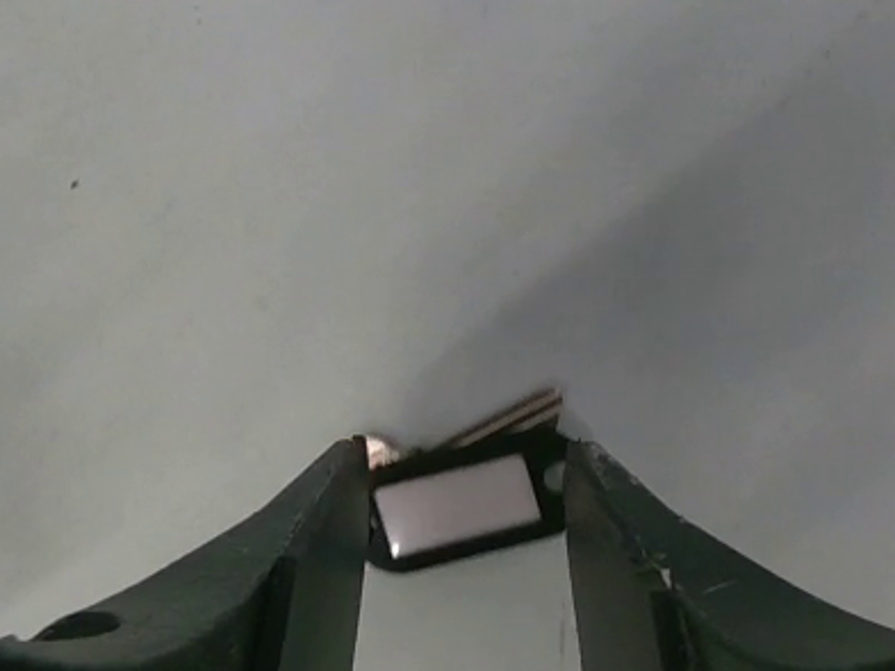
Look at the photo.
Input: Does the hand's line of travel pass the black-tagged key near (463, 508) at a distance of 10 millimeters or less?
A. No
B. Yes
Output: A. No
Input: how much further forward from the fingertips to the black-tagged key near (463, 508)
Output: 8 millimeters
